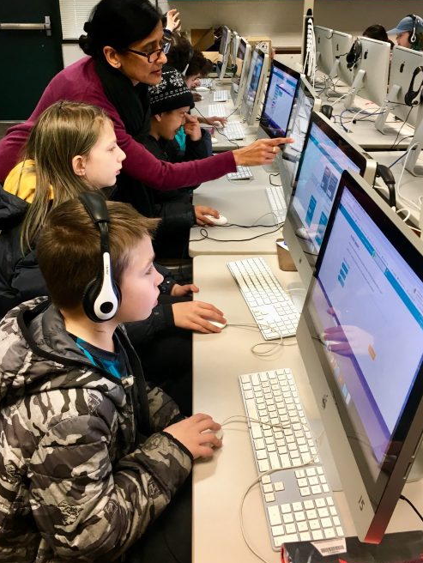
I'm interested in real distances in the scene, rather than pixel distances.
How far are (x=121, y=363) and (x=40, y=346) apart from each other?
230 mm

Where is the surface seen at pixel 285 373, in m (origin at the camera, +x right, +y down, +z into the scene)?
(0.16, 0.20, 1.15)

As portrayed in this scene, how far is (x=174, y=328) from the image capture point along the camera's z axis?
1.43 meters

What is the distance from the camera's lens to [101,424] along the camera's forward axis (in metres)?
0.86

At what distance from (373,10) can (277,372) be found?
6350 millimetres

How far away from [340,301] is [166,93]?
159 cm

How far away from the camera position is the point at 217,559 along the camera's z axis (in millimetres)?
772

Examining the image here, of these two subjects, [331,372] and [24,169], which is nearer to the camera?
[331,372]

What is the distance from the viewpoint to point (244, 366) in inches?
47.0

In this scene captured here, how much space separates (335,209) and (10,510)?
0.78 metres

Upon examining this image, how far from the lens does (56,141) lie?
1379 mm

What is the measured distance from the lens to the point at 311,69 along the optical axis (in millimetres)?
2977

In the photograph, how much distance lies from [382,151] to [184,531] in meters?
2.40

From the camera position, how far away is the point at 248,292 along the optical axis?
1480 mm

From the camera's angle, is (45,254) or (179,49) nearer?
(45,254)

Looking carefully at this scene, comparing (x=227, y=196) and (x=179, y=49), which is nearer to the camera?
(x=227, y=196)

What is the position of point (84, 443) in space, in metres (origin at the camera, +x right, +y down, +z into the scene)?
(-0.20, 0.26, 0.83)

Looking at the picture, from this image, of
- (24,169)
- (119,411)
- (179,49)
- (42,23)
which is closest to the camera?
(119,411)

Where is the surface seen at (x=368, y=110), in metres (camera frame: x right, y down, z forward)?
(1.11, -1.21, 3.72)

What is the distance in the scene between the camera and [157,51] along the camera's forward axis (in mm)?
1737

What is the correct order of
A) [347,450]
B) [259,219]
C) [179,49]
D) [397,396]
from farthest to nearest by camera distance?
[179,49], [259,219], [347,450], [397,396]

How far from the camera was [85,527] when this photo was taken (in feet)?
2.75

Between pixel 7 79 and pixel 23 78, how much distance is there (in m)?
0.18
